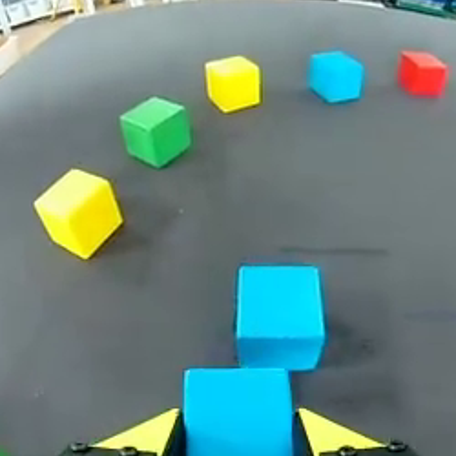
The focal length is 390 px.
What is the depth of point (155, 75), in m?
0.31
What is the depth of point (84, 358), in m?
0.15
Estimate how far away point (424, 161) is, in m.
0.23
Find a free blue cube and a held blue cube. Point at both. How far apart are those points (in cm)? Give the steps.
Free blue cube: pixel (281, 314), depth ≈ 13.2 cm
Held blue cube: pixel (236, 413), depth ≈ 9.8 cm
Difference in the image plane ≈ 2.7 cm
Depth difference = 13.2 − 9.8 = 3.4 cm
Straight-line distance = √(difference in the image plane² + depth difference²) = √(2.7² + 3.4²) = 4.3 cm
